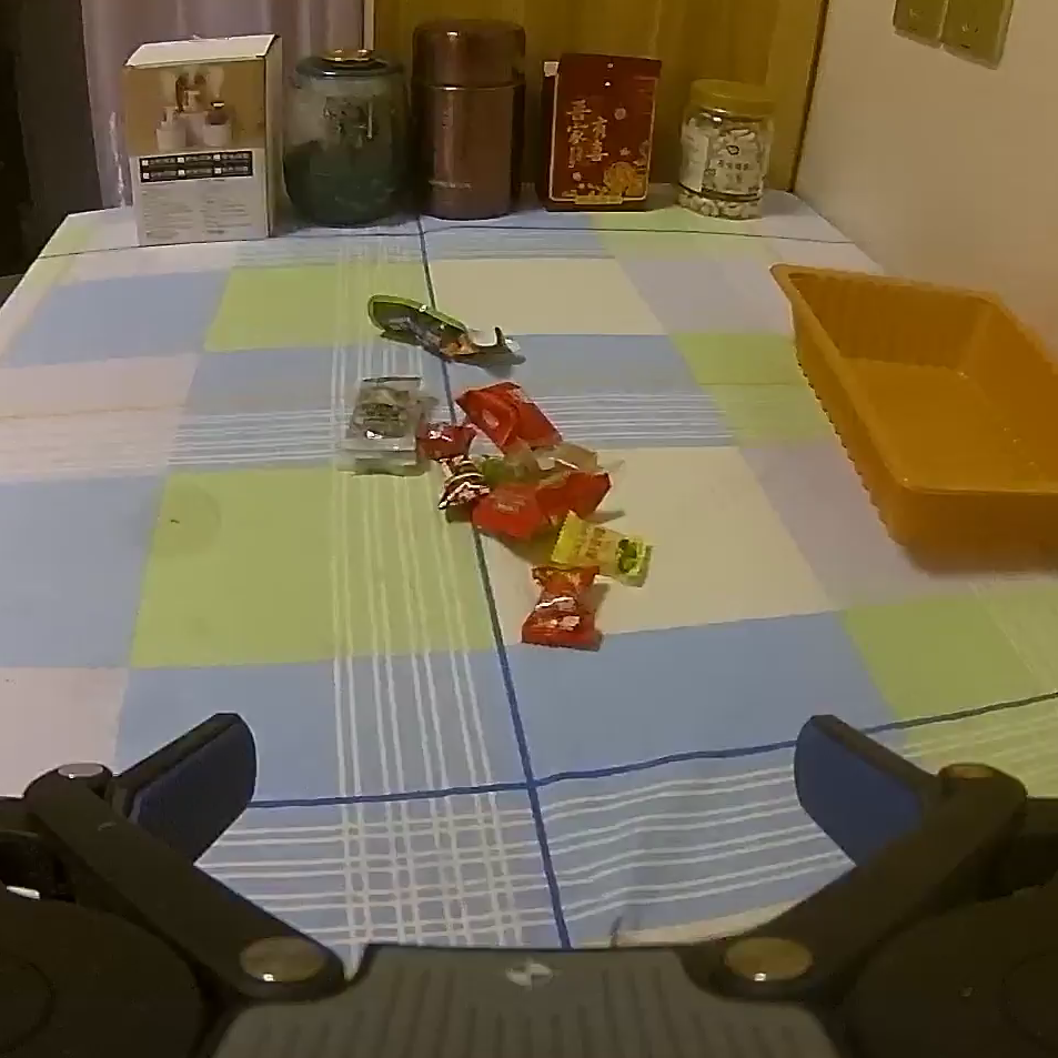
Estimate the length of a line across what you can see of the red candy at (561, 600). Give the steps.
True span ≈ 3.7 cm
Endpoints: (560, 646), (562, 569)
Apparent span = sqrt((562 - 560)^2 + (646 - 569)^2) = 77 px
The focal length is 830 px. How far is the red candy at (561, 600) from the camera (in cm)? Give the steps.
Depth = focal length * true span / apparent span = 830 * 3.7 / 77 = 39.9 cm
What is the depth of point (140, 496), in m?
0.44
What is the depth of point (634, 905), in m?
0.28
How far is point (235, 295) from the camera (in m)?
0.64
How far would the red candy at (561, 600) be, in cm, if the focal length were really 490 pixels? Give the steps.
Depth = focal length * true span / apparent span = 490 * 3.7 / 77 = 23.5 cm
